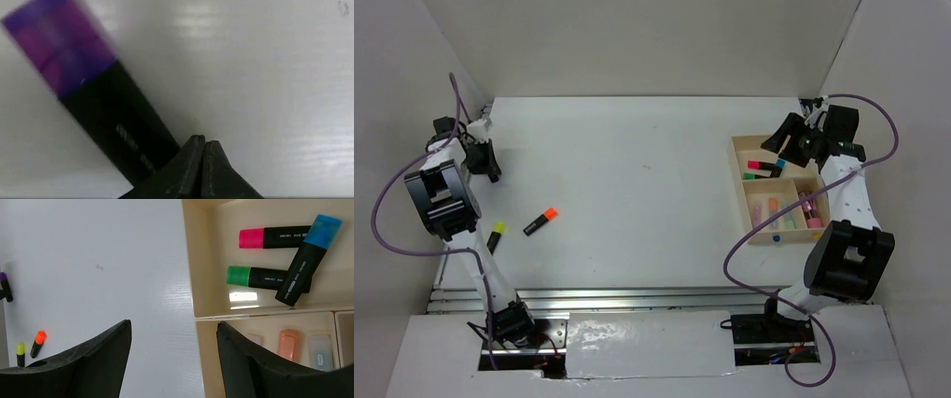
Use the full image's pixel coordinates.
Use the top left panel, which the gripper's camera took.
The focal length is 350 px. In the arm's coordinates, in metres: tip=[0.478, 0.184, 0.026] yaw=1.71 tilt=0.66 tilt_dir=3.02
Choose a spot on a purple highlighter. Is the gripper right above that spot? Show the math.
Purple highlighter: pixel (80, 77)
Where the gripper would land: (200, 139)
Gap right in the image: about -0.046 m
Gap up in the image: about 0.033 m
Image right, in the arm's axes = (cos(yaw), sin(yaw)) = (cos(1.71), sin(1.71)) = (-0.139, 0.990)
Image up, in the arm's axes = (-sin(yaw), cos(yaw)) = (-0.990, -0.139)
Move = gap right * image right + gap up * image up = -0.046 * (-0.139, 0.990) + 0.033 * (-0.990, -0.139) = (-0.026, -0.050) m
Goal = tip + move = (0.478, 0.184) + (-0.026, -0.050) = (0.452, 0.134) m
Distance to move = sqrt((-0.026)^2 + (-0.050)^2) = 0.056 m
Lined up (within 0.02 m)? 0.056 >= 0.02, so no
